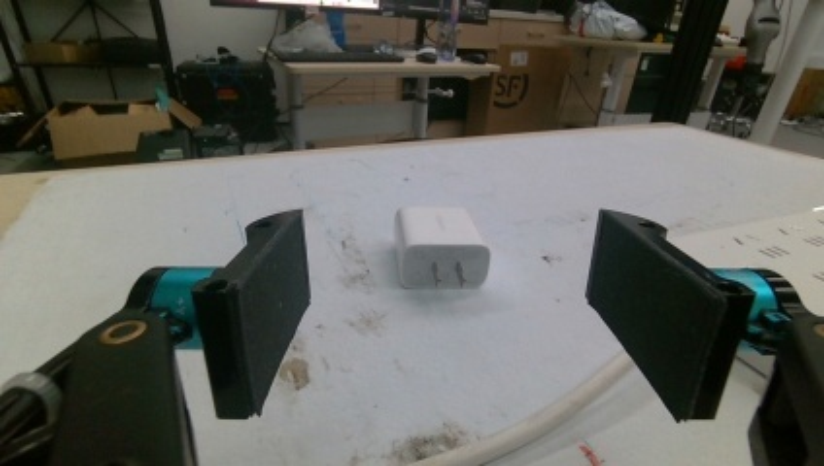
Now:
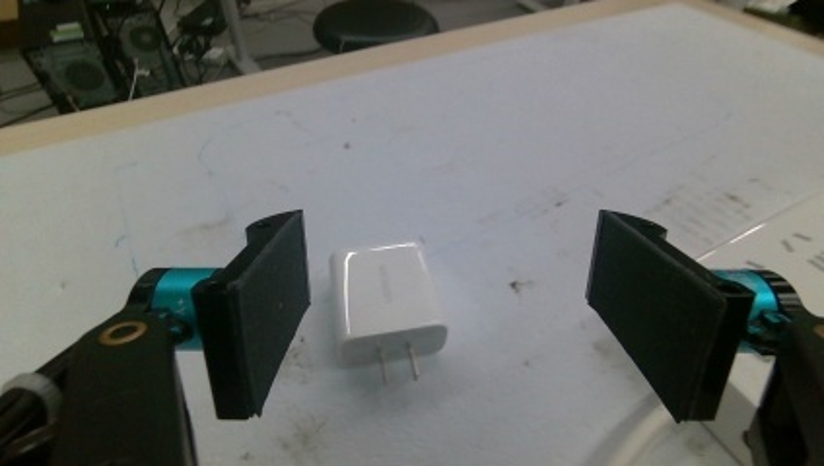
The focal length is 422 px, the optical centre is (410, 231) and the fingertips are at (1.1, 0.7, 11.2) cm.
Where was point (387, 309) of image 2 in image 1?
[441, 234]
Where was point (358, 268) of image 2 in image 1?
[419, 214]
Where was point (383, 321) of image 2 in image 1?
[438, 239]
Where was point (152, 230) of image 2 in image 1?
[253, 208]
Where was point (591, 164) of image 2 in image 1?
[611, 201]
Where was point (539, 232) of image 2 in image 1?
[566, 233]
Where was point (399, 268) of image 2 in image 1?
[451, 216]
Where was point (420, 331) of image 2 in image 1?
[469, 250]
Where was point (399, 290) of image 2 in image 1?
[451, 228]
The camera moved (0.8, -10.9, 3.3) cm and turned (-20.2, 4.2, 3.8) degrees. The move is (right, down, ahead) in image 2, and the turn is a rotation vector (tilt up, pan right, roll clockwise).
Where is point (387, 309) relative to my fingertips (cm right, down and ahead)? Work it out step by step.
Match in image 1: (441, 234)
Lens distortion: small
Corrected for the turn = (441, 234) rotated by (20.2, -4.2, -3.8) degrees = (406, 78)
Disparity in y = 78 − 309 = -231 px
Pixels from centre = 78 − 231 = -153 px
Depth = (focal length × move down − pixels from centre × move ahead) / disparity = (422 × (-10.9) − (-153) × 3.3) / (-231) = (-4599.8 − (-504.9)) / (-231) = -4094.9 / (-231) = 17.7 cm
Right of the camera = (x − centre x) × depth / focal length = (387 − 410) × 17.7 / 422 = -1.0 cm
Down from the camera = (y − centre y) × depth / focal length = (309 − 231) × 17.7 / 422 = 3.3 cm
From the fingertips = (right, down, depth) − fingertips = (-1.0, 3.3, 17.7) − (1.1, 0.7, 11.2) = (-2.1, 2.6, 6.5) cm
Would the fingertips close on that exact spot? no
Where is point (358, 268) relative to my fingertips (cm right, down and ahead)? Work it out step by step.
Match in image 1: (419, 214)
Lens distortion: small
Corrected for the turn = (419, 214) rotated by (20.2, -4.2, -3.8) degrees = (381, 57)
Disparity in y = 57 − 268 = -211 px
Pixels from centre = 57 − 231 = -174 px
Depth = (focal length × move down − pixels from centre × move ahead) / disparity = (422 × (-10.9) − (-174) × 3.3) / (-211) = (-4599.8 − (-574.2)) / (-211) = -4025.6 / (-211) = 19.1 cm
Right of the camera = (x − centre x) × depth / focal length = (358 − 410) × 19.1 / 422 = -2.4 cm
Down from the camera = (y − centre y) × depth / focal length = (268 − 231) × 19.1 / 422 = 1.7 cm
From the fingertips = (right, down, depth) − fingertips = (-2.4, 1.7, 19.1) − (1.1, 0.7, 11.2) = (-3.5, 1.0, 7.9) cm
Would the fingertips close on that exact spot? no
